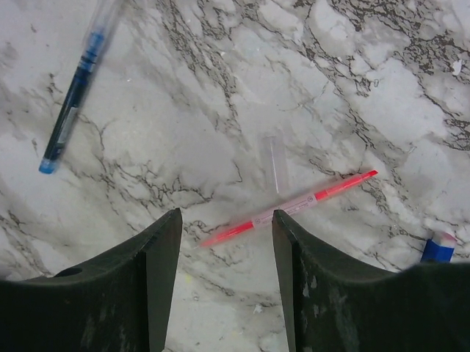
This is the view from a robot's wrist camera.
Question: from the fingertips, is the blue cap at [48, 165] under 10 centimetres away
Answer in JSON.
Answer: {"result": false}

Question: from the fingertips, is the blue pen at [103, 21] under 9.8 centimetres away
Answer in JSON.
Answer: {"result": false}

